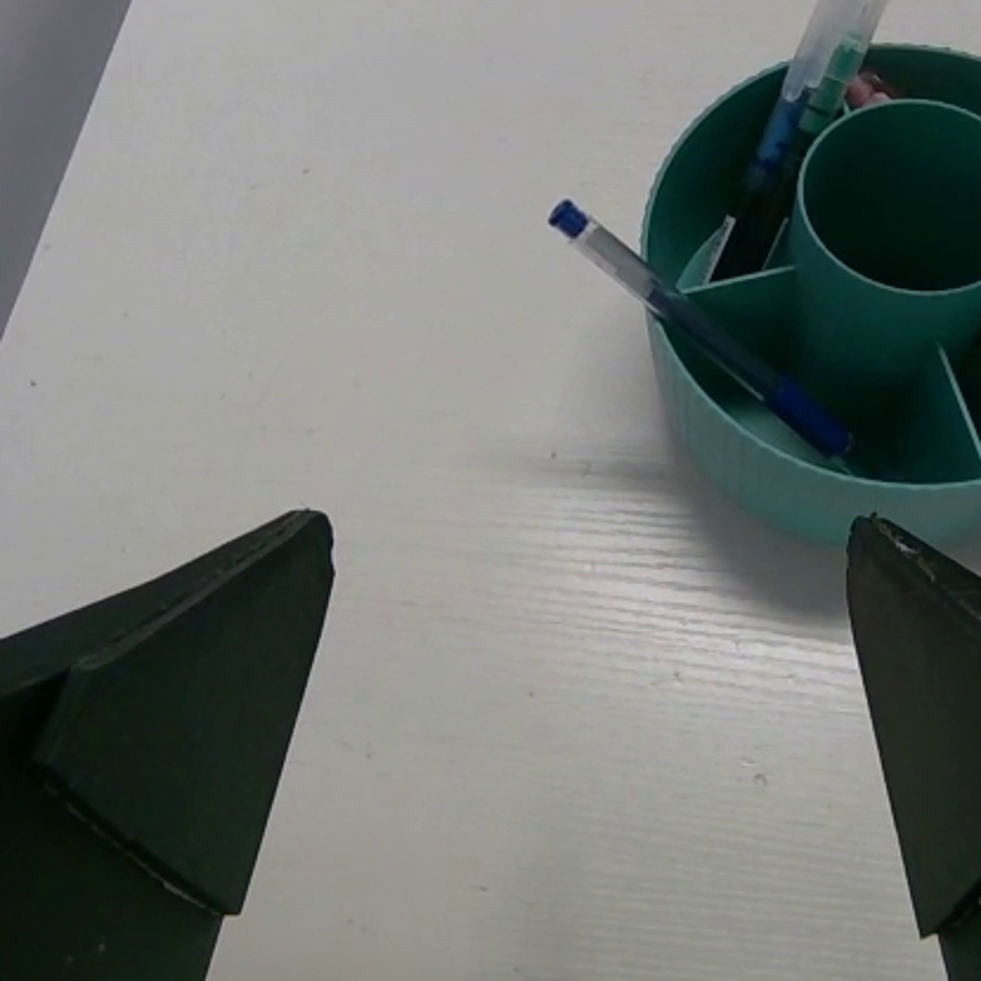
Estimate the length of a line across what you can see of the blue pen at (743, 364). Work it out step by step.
Real span ≈ 11.0 cm
Endpoints: (557, 209), (847, 451)
Span in the image = √((847 - 557)² + (451 - 209)²) = 378 px
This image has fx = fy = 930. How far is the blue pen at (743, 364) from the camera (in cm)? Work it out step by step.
Depth = focal length × real span / span in the image = 930 × 11.0 / 378 = 27.1 cm
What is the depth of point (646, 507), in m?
0.34
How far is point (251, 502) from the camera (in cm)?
35.5
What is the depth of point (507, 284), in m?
0.38
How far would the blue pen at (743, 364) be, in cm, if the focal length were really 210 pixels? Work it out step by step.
Depth = focal length × real span / span in the image = 210 × 11.0 / 378 = 6.1 cm
